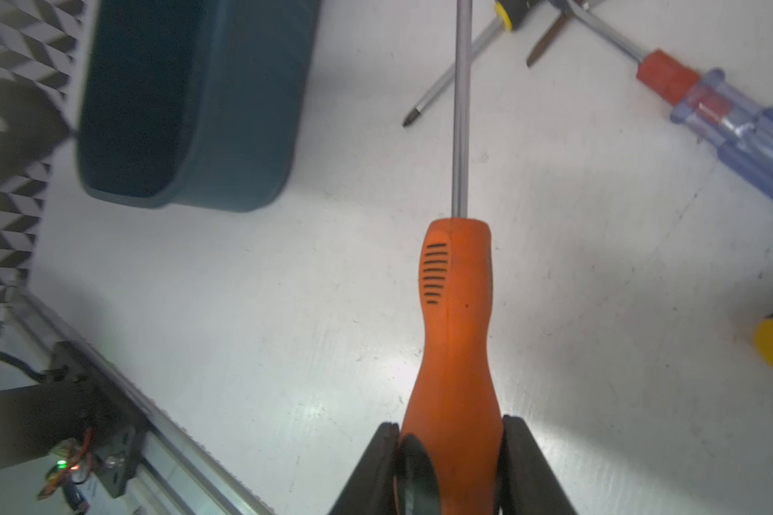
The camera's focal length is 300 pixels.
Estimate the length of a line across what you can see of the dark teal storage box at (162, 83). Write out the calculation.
Real span ~ 15.5 cm
Edges: (87, 72), (301, 104)
Span in the image = sqrt((301 - 87)**2 + (104 - 72)**2) = 216 px
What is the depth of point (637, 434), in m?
0.126
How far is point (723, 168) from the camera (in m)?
0.121
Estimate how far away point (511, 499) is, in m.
0.065
